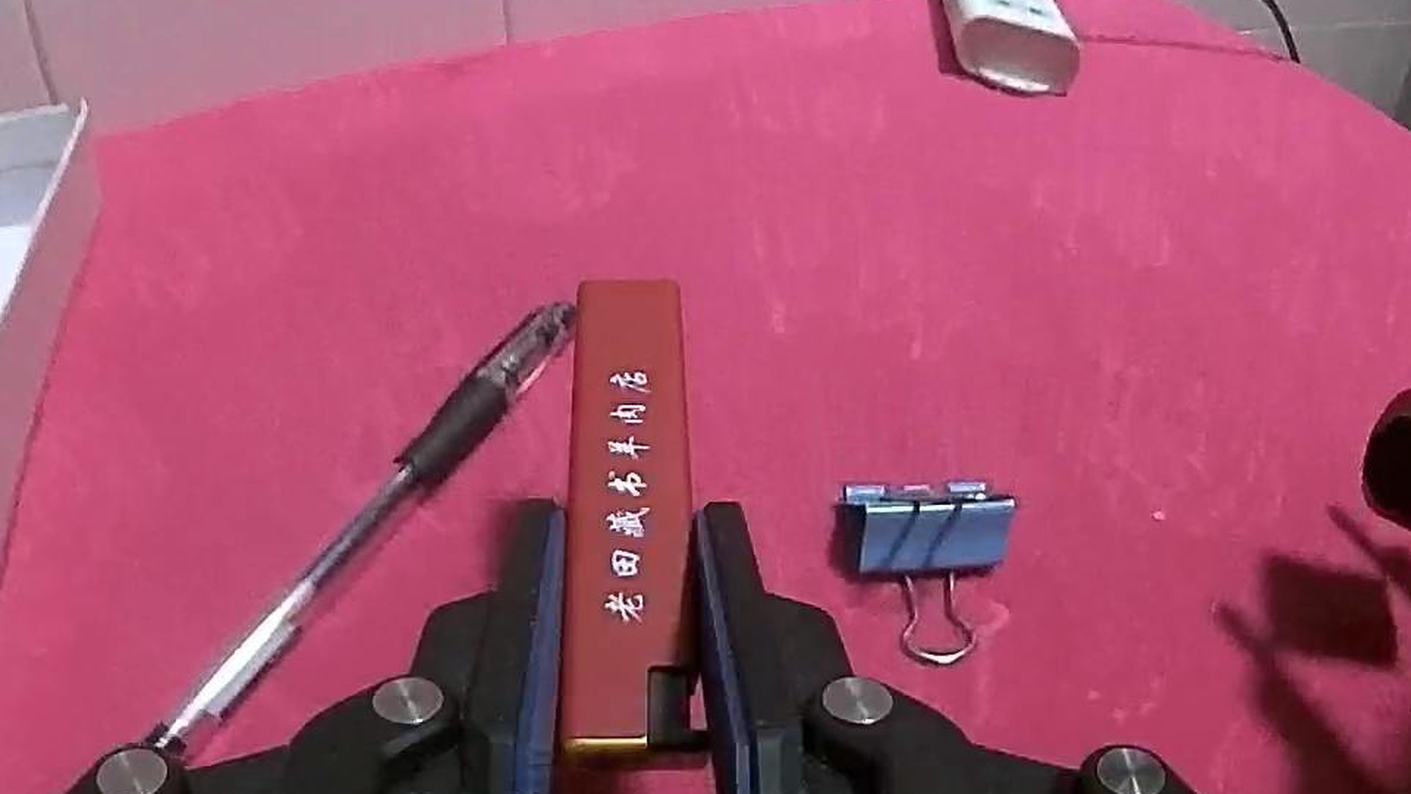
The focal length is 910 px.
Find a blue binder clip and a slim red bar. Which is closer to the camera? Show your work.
Blue binder clip: at (907, 533), depth ≈ 16.4 cm
Slim red bar: at (629, 426), depth ≈ 12.2 cm
Comparison: 12.2 < 16.4
Closer: slim red bar
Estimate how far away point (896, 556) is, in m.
0.165
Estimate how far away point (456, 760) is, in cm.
7.2
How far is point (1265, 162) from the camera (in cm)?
31.9
